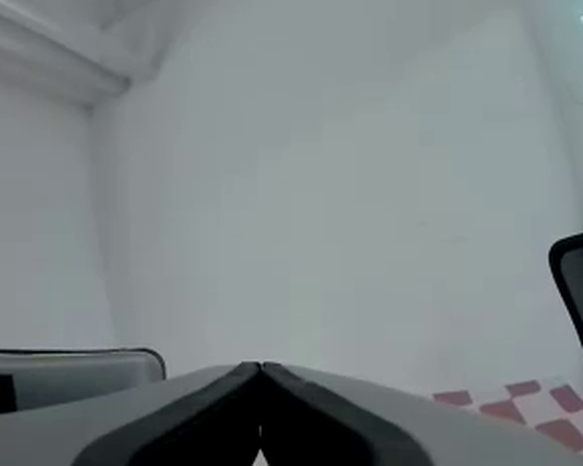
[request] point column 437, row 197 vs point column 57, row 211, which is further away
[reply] Point column 57, row 211.
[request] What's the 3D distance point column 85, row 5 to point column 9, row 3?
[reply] They're about 99.4 cm apart.
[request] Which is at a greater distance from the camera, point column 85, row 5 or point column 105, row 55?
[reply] The more distant is point column 85, row 5.
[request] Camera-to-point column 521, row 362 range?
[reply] Roughly 100.2 cm.
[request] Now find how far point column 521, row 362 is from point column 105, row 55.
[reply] About 216.2 cm, straight-line.
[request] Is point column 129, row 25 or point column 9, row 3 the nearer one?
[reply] point column 9, row 3
